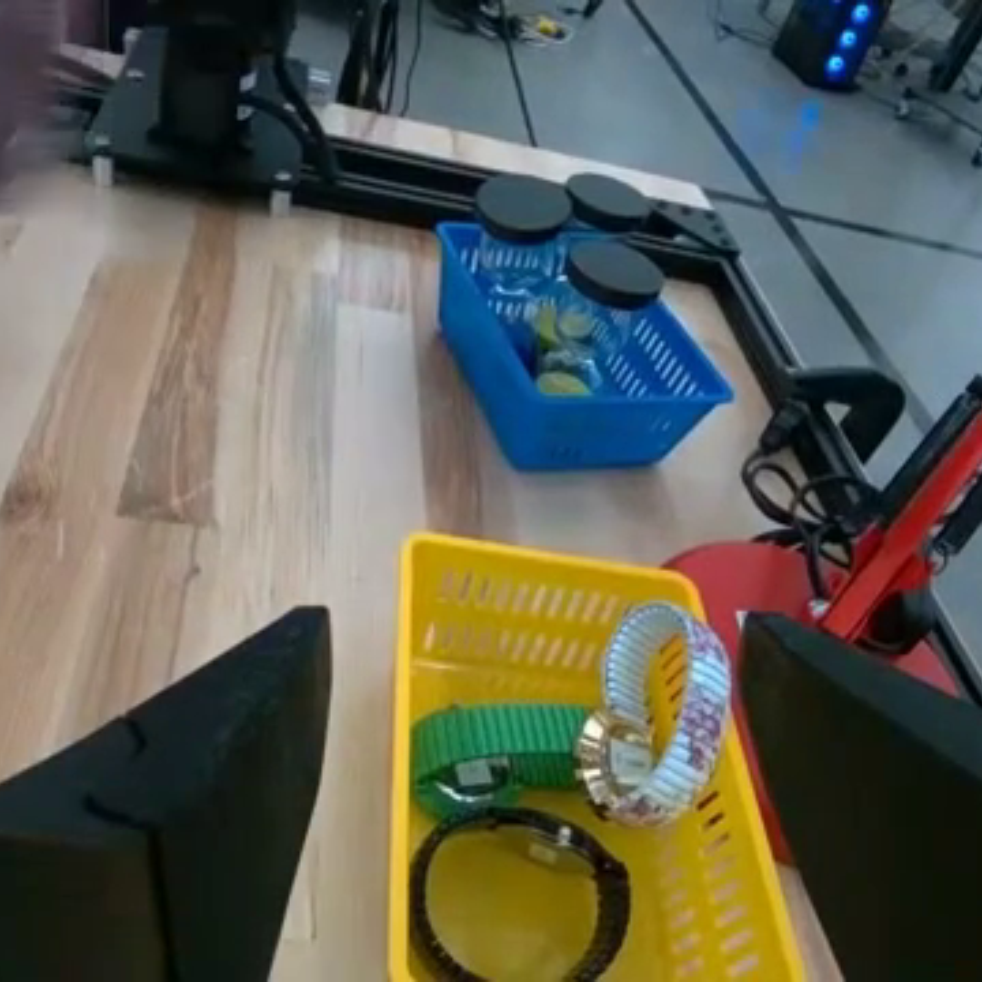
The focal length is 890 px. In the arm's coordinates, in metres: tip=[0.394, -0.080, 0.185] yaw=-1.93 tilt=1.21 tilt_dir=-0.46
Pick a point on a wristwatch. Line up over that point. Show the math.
Wristwatch: pixel (645, 789)
Going straight down, the gripper lands: below the picture
Offset right in the picture ≈ 0.091 m
Offset up in the picture ≈ 0.078 m
Picture right, in the arm's axes = (cos(yaw), sin(yaw)) = (cos(-1.93), sin(-1.93)) = (-0.352, -0.936)
Picture up, in the arm's axes = (-sin(yaw), cos(yaw)) = (0.936, -0.352)
Move = offset right · picture right + offset up · picture up = 0.091 · (-0.352, -0.936) + 0.078 · (0.936, -0.352) = (0.041, -0.113) m
Target = tip + move = (0.394, -0.080) + (0.041, -0.113) = (0.435, -0.193) m
Length of the move = √(0.041² + (-0.113)²) = 0.120 m
Lined up before the move (within 0.02 m)? 0.120 ≥ 0.02, so no
